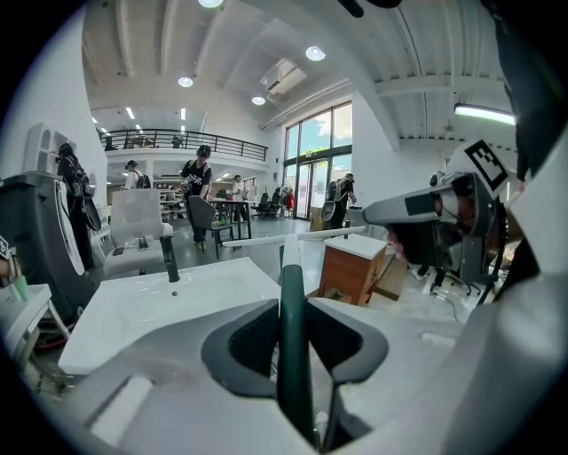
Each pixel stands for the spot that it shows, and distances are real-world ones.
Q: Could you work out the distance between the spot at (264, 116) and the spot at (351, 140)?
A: 177.0 in
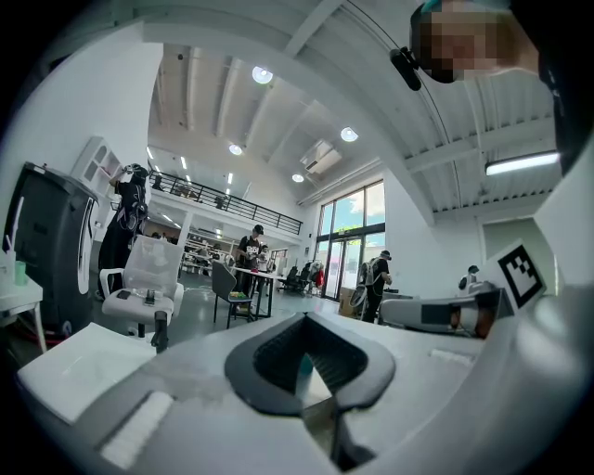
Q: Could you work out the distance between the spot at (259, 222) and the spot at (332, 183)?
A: 139.5 in
